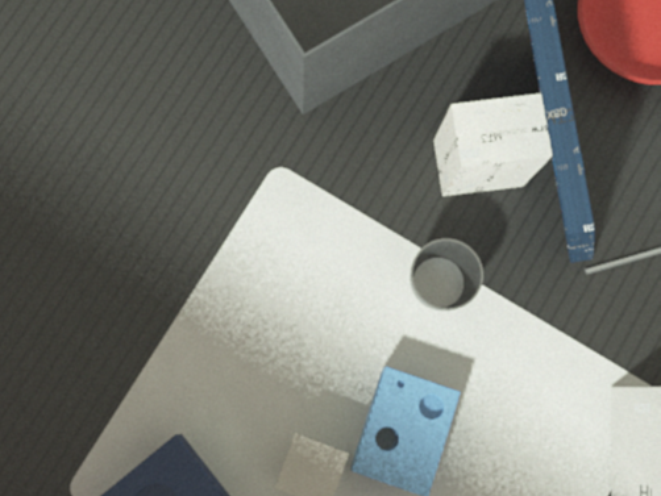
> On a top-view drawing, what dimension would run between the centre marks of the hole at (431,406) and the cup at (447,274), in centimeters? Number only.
9
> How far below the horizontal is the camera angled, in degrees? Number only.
79
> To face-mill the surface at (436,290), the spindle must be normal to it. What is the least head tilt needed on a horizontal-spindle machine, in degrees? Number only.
90
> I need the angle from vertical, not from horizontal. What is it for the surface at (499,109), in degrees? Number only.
90
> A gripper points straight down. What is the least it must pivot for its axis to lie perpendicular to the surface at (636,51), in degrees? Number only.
1
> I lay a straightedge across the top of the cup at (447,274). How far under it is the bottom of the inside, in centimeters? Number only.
4
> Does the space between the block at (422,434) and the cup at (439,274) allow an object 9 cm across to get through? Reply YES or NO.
NO
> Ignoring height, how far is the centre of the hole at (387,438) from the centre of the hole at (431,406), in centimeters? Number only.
4
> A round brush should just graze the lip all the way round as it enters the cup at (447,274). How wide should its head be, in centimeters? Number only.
4
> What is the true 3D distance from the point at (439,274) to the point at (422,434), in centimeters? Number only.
11
